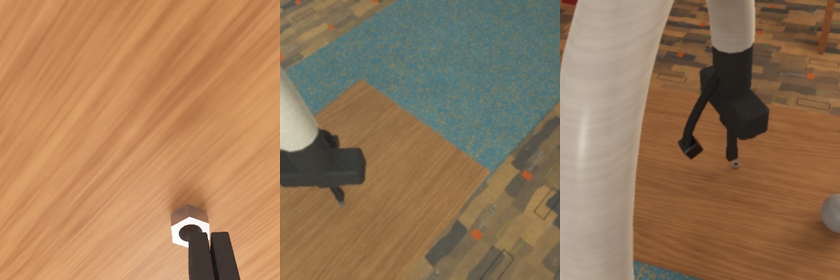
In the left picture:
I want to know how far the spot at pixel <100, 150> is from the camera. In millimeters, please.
98 mm
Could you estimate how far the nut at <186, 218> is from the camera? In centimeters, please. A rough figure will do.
10 cm
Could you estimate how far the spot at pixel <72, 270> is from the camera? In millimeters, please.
125 mm
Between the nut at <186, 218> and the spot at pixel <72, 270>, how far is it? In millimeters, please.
55 mm
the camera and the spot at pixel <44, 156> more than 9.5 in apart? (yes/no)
no
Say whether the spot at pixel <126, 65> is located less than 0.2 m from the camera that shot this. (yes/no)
yes
